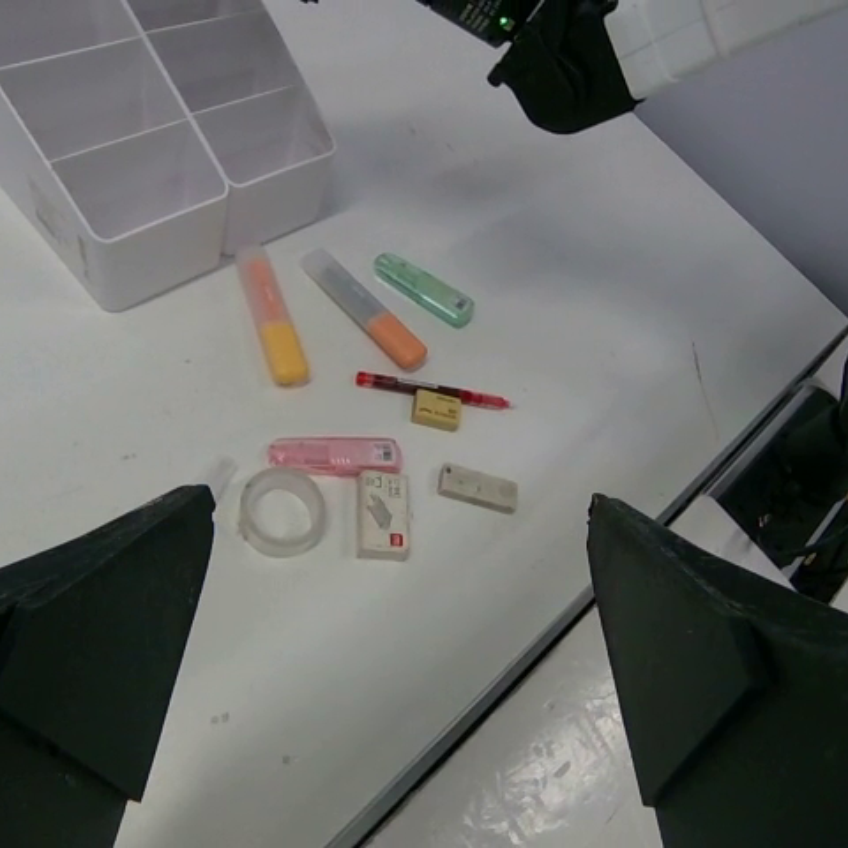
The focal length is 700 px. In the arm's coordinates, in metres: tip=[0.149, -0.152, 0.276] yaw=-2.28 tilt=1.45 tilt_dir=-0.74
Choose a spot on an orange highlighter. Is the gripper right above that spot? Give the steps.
Orange highlighter: pixel (336, 281)
Spot straight below the gripper: (254, 717)
Offset right in the image ≈ 0.015 m
Offset up in the image ≈ 0.297 m
Image right, in the arm's axes = (cos(yaw), sin(yaw)) = (cos(-2.28), sin(-2.28)) = (-0.651, -0.759)
Image up, in the arm's axes = (-sin(yaw), cos(yaw)) = (0.759, -0.651)
Move = offset right * image right + offset up * image up = 0.015 * (-0.651, -0.759) + 0.297 * (0.759, -0.651) = (0.216, -0.205) m
Goal = tip + move = (0.149, -0.152) + (0.216, -0.205) = (0.365, -0.357) m
Length of the move = sqrt(0.216^2 + (-0.205)^2) = 0.298 m
Lined up (within 0.02 m)? 0.298 >= 0.02, so no
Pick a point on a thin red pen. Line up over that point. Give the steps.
Thin red pen: pixel (371, 380)
Spot straight below the gripper: (254, 717)
Offset right in the image ≈ 0.048 m
Offset up in the image ≈ 0.222 m
Image right, in the arm's axes = (cos(yaw), sin(yaw)) = (cos(-2.28), sin(-2.28)) = (-0.651, -0.759)
Image up, in the arm's axes = (-sin(yaw), cos(yaw)) = (0.759, -0.651)
Move = offset right * image right + offset up * image up = 0.048 * (-0.651, -0.759) + 0.222 * (0.759, -0.651) = (0.137, -0.181) m
Goal = tip + move = (0.149, -0.152) + (0.137, -0.181) = (0.286, -0.333) m
Length of the move = sqrt(0.137^2 + (-0.181)^2) = 0.227 m
Lined up before the move (within 0.02 m)? 0.227 >= 0.02, so no
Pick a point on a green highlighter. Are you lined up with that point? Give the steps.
Green highlighter: pixel (446, 301)
Spot straight below the gripper: (254, 717)
Offset right in the image ≈ 0.100 m
Offset up in the image ≈ 0.304 m
Image right, in the arm's axes = (cos(yaw), sin(yaw)) = (cos(-2.28), sin(-2.28)) = (-0.651, -0.759)
Image up, in the arm's axes = (-sin(yaw), cos(yaw)) = (0.759, -0.651)
Move = offset right * image right + offset up * image up = 0.100 * (-0.651, -0.759) + 0.304 * (0.759, -0.651) = (0.166, -0.274) m
Goal = tip + move = (0.149, -0.152) + (0.166, -0.274) = (0.315, -0.426) m
Length of the move = sqrt(0.166^2 + (-0.274)^2) = 0.320 m
Lined up (within 0.02 m)? 0.320 >= 0.02, so no
